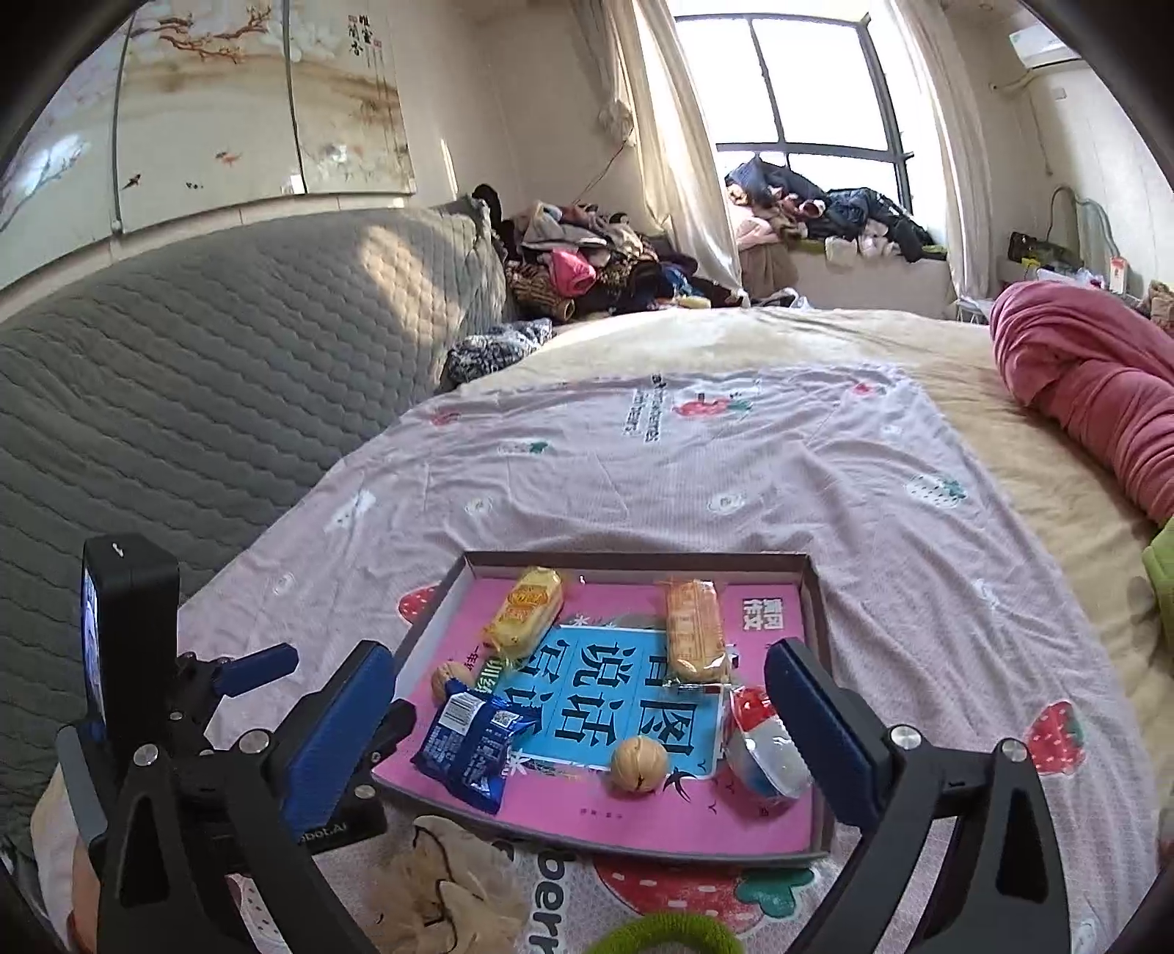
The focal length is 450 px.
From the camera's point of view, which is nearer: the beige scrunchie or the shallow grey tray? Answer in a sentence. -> Of the beige scrunchie and the shallow grey tray, the shallower in depth is the beige scrunchie.
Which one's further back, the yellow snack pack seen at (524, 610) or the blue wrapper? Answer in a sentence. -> Of the yellow snack pack seen at (524, 610) and the blue wrapper, the one farther from the camera is the yellow snack pack.
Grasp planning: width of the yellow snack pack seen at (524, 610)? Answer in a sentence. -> Edge to edge, the yellow snack pack seen at (524, 610) spans 4.2 cm.
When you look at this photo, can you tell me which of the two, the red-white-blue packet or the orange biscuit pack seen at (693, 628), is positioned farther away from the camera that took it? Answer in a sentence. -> Between the red-white-blue packet and the orange biscuit pack seen at (693, 628), the more distant from the lens is the orange biscuit pack.
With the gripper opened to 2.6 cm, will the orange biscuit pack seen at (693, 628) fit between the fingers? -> No.
